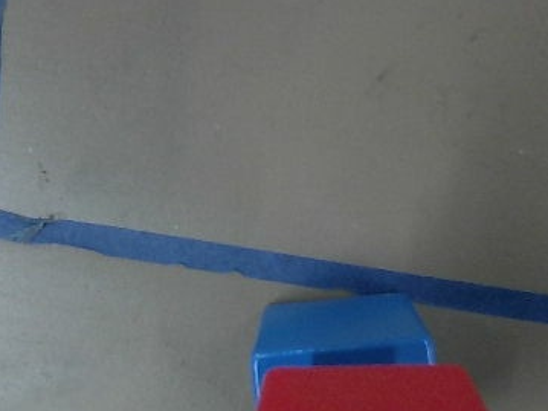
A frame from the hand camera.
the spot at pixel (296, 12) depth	22.4 centimeters.
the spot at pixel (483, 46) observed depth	22.2 centimeters.
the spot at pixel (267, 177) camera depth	23.1 centimeters.
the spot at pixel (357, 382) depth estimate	16.1 centimeters.
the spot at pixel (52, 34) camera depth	22.9 centimeters.
